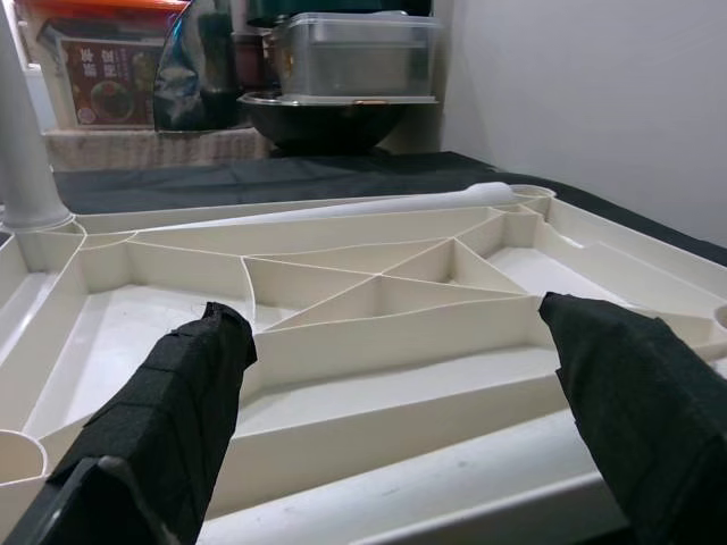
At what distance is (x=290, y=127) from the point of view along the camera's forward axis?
88.1 cm

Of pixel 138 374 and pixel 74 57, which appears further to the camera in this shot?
pixel 74 57

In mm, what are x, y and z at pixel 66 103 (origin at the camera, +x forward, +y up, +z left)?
(1024, 379, 679)

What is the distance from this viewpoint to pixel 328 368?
0.772 feet

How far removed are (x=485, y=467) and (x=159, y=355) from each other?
0.110 metres

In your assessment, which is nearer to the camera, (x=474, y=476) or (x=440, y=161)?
(x=474, y=476)

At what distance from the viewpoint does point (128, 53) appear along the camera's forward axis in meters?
1.009

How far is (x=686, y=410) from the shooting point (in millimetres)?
63

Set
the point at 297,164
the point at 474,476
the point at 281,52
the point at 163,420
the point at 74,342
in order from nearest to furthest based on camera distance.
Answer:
the point at 163,420, the point at 474,476, the point at 74,342, the point at 297,164, the point at 281,52

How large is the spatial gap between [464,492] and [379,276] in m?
0.158

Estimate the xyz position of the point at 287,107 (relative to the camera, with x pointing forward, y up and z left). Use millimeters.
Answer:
(852, 307, 151)

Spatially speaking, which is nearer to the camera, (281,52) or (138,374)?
(138,374)

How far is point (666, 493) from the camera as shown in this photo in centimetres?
6.7

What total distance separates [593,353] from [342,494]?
89mm

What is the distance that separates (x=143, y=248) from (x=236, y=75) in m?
0.952

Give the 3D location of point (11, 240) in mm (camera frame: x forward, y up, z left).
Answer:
(327, 23, 256)

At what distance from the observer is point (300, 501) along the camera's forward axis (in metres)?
0.137

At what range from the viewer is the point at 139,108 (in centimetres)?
105.5

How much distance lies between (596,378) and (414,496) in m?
0.077

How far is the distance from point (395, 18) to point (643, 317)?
0.898 metres

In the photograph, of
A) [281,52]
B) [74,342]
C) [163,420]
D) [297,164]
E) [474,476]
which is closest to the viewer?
[163,420]

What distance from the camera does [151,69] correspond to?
1031 millimetres

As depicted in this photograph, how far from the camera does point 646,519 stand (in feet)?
0.232
